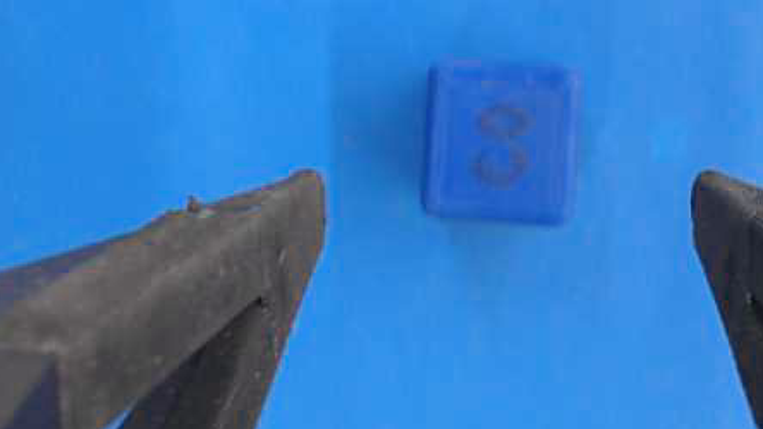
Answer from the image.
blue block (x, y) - x=500, y=141
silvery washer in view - no
